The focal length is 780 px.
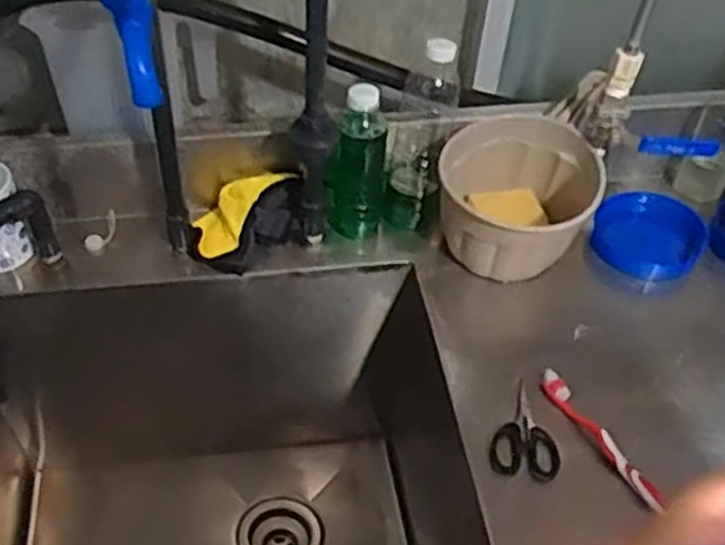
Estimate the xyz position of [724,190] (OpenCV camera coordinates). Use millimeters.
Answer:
(431, -89, 989)

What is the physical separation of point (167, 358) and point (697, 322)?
0.647 metres

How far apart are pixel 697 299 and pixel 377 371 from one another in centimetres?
44.4

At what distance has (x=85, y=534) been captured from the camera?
1.078 m

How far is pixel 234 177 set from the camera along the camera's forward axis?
3.138 feet

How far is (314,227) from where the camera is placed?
91.1 centimetres

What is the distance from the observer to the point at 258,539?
1.060 m

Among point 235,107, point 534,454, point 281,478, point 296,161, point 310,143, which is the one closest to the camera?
point 534,454

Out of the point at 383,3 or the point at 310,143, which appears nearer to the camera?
the point at 310,143

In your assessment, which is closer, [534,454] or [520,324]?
[534,454]

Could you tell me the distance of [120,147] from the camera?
0.900m

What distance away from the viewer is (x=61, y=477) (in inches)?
42.88

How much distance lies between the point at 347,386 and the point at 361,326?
0.112 metres

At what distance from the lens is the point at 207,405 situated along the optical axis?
110.2 centimetres

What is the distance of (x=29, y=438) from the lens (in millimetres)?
1044

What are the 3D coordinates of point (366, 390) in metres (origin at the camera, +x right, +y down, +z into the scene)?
(0.004, 0.181, 1.156)

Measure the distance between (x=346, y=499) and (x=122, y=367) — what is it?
36.0cm

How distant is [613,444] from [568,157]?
0.340 metres

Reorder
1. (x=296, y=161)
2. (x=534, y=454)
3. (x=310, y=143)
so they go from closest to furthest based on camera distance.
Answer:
(x=534, y=454) → (x=310, y=143) → (x=296, y=161)

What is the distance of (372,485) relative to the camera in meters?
1.073

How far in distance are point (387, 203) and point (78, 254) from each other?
0.366 metres

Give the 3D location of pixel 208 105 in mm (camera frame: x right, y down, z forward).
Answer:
(-195, -202, 1001)
